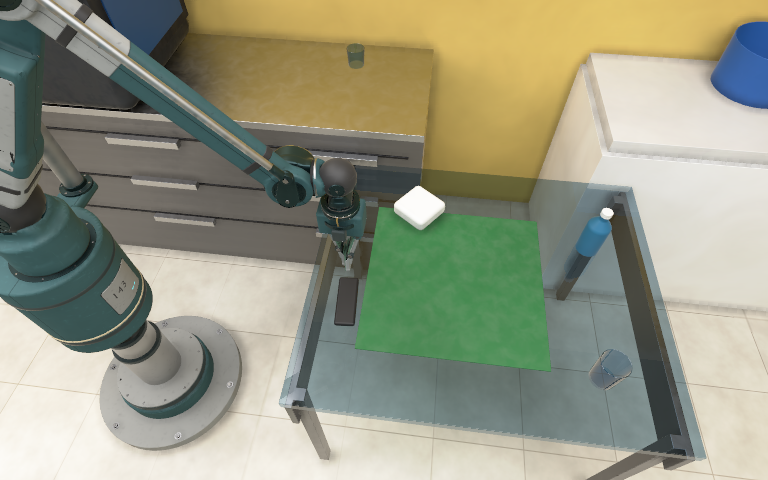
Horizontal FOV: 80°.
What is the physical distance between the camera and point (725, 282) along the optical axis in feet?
6.59

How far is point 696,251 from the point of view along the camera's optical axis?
187.1 cm

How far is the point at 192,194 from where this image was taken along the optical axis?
1.98 m

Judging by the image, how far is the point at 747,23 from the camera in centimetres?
163.9

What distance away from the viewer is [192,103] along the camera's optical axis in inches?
31.47

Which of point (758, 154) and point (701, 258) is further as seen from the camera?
point (701, 258)

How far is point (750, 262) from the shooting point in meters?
1.88

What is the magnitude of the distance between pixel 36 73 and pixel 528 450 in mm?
1877

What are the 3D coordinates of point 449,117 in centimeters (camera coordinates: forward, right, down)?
(216.5, 30.8, -57.6)

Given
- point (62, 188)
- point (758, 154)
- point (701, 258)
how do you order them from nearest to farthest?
point (62, 188) < point (758, 154) < point (701, 258)

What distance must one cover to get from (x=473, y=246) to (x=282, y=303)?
1.07m

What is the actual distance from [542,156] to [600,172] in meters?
0.70

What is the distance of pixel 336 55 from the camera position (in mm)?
1877

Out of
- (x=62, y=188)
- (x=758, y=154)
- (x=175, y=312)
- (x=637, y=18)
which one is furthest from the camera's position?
(x=175, y=312)

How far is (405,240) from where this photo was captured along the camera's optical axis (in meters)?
1.49

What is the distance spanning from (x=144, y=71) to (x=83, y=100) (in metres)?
1.16

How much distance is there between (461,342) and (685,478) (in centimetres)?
118.6

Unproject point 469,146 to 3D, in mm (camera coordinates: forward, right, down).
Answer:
(2288, 425, -465)

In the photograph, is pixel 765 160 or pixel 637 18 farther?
pixel 637 18

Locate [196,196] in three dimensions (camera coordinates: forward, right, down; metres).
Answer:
(1.990, -0.810, -0.188)

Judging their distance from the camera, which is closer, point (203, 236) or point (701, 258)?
point (701, 258)

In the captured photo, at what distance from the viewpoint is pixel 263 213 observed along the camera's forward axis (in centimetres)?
202.6

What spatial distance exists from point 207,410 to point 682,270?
6.768 ft
